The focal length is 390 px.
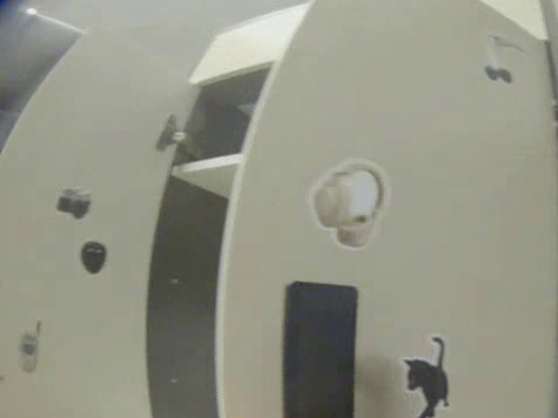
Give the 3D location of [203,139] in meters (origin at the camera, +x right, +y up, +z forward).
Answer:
(-0.133, 0.132, 0.612)

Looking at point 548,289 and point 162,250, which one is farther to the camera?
point 162,250

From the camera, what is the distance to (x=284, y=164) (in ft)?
0.63

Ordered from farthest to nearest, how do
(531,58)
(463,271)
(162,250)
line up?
1. (162,250)
2. (531,58)
3. (463,271)

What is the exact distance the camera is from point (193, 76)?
1.917ft

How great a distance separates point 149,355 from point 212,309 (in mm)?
167

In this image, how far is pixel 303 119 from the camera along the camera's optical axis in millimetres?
202

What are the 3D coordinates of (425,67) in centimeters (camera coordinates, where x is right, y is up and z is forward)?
(9.0, 12.0, 24.3)

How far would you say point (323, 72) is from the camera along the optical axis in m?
0.21

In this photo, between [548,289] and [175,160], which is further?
[175,160]

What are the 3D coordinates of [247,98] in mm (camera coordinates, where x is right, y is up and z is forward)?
(-72, 215, 633)

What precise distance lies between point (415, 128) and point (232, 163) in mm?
338

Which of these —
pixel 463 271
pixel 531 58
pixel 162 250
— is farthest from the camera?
pixel 162 250

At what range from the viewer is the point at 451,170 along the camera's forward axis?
22.6 cm

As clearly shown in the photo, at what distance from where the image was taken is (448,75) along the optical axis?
24.8 centimetres

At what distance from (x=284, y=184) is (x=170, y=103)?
16.82 inches

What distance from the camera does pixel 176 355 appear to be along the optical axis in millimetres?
539

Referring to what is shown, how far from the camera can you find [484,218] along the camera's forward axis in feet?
0.74

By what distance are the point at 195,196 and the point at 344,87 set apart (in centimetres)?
43.9

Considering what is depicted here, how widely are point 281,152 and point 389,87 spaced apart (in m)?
0.09

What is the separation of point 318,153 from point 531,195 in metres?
0.18

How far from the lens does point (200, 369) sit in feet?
1.90
